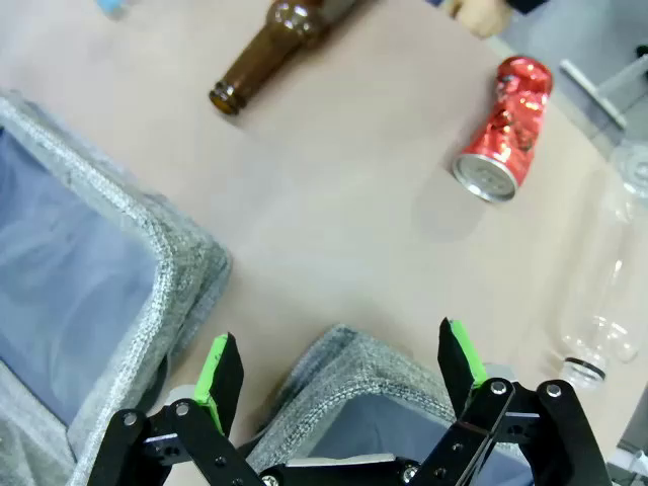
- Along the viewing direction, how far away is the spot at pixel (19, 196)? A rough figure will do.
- Around 23cm.
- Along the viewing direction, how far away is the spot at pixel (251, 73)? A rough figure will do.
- Around 23cm.
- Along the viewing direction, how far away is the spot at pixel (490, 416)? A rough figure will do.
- Around 9cm.
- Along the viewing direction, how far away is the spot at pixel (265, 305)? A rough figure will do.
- Around 25cm.
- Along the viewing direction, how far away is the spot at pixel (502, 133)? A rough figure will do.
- Around 24cm.
